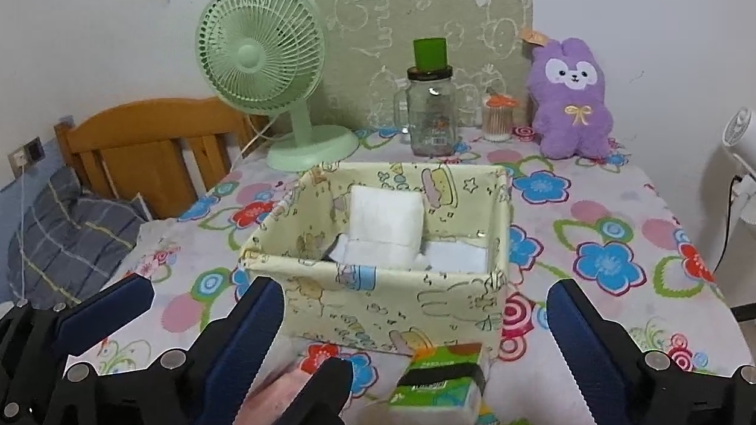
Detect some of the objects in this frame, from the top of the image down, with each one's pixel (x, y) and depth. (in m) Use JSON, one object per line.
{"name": "purple plush toy", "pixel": [566, 83], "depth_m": 0.550}
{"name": "glass jar with handle", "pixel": [425, 108], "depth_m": 0.566}
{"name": "toothpick container", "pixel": [498, 109], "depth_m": 0.610}
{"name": "white folded towel", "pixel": [386, 226], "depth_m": 0.346}
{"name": "cartoon booklet", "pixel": [352, 307], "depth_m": 0.256}

